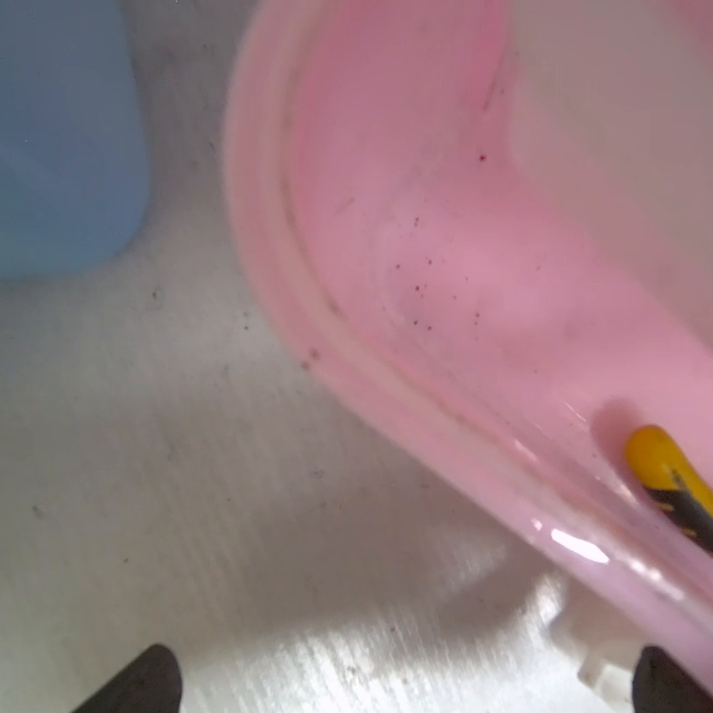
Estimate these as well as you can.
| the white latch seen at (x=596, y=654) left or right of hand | right |
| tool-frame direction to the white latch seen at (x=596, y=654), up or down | down |
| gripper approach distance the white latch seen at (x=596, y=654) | 2.0 cm |
